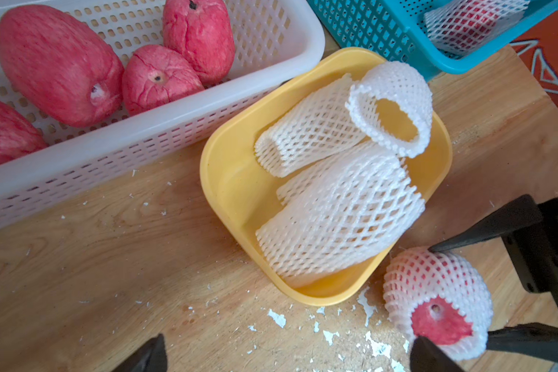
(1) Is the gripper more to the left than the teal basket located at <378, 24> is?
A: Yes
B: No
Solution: A
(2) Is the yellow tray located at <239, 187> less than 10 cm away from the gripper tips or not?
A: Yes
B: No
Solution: B
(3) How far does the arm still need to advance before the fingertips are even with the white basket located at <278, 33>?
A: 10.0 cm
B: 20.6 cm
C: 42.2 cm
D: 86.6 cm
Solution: B
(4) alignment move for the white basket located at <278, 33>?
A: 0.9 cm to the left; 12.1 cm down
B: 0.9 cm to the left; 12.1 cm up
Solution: B
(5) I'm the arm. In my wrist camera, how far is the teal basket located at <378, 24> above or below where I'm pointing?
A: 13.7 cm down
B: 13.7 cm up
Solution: B
